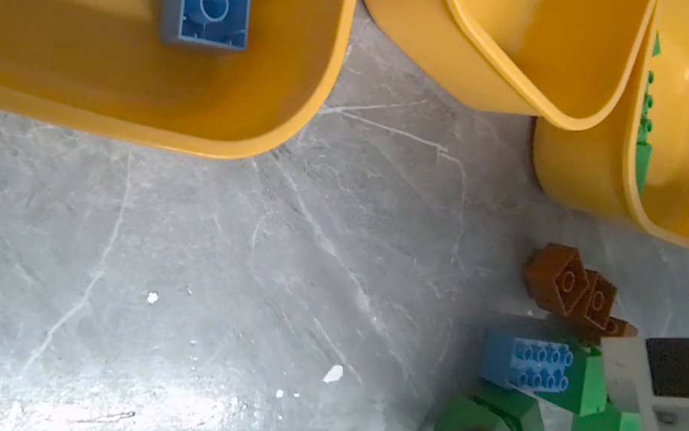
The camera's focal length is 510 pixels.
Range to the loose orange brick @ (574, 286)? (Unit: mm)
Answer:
around 403 millimeters
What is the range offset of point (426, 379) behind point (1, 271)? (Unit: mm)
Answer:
around 173 millimeters
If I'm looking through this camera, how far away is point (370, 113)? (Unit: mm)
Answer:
around 287 millimeters
